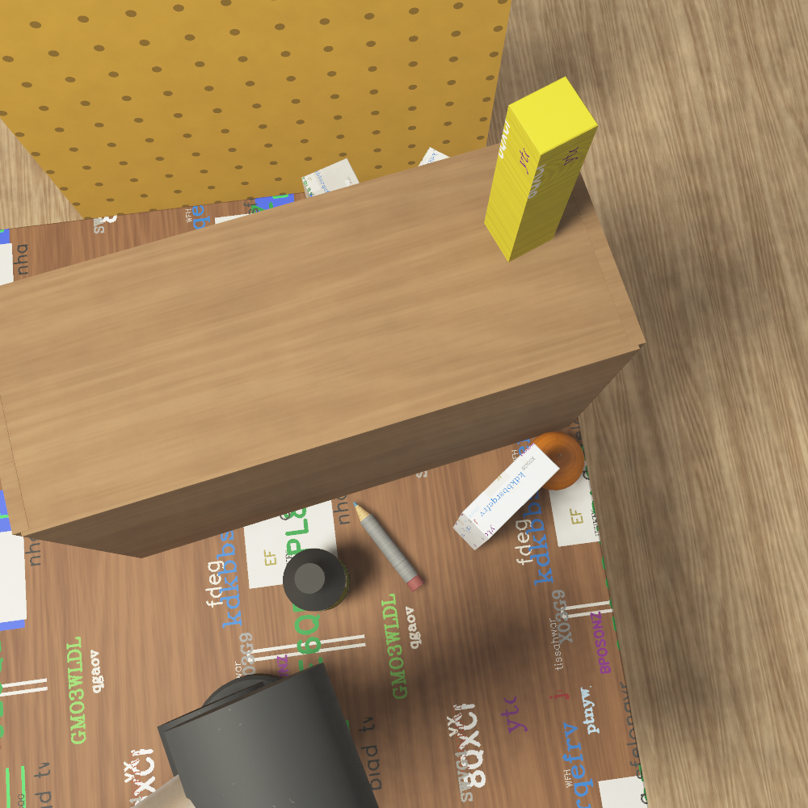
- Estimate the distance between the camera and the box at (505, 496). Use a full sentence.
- The distance from the camera to the box at (505, 496) comes out to 0.861 m.
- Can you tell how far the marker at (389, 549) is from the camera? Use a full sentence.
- From the lens, the marker at (389, 549) is about 1.012 m away.
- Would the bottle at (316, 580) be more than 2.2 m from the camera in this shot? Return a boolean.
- false
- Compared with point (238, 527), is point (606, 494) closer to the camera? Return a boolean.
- false
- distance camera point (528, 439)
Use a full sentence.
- The photo places point (528, 439) at a depth of 1.056 m.
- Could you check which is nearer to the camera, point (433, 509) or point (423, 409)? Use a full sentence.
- Checking point (433, 509) against point (423, 409), the one with less depth is point (423, 409).
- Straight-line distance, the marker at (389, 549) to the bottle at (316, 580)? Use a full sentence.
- The vector from the marker at (389, 549) to the bottle at (316, 580) has a length of 0.142 m.
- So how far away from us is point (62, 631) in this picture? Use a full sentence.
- The distance from the camera to point (62, 631) comes out to 1.009 m.
